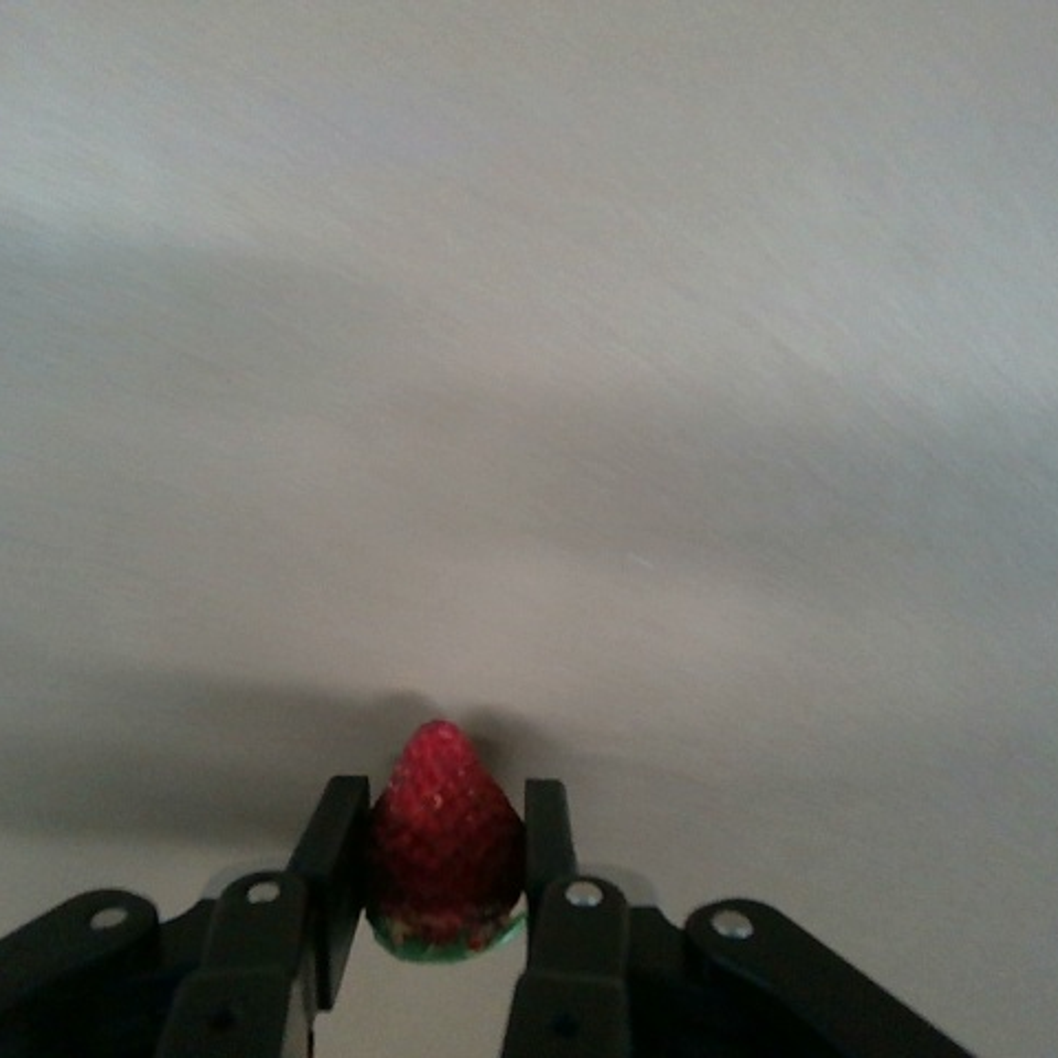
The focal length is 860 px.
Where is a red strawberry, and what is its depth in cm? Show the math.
Location: (439, 836)
Endpoints: (446, 721), (446, 959)
Span in the image = 959 - 721 = 238 px
Real span ≈ 4.0 cm
Distance = focal length · real span / span in the image = 860 · 4.0 / 238 = 14.5 cm
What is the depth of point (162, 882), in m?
0.173
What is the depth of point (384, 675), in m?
0.163
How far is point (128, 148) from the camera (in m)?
0.141
